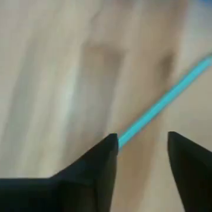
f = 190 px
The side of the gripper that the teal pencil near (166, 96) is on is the right.
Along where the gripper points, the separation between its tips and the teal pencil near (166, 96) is 5.7 cm.
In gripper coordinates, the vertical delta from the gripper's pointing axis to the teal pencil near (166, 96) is 1.0 cm up.
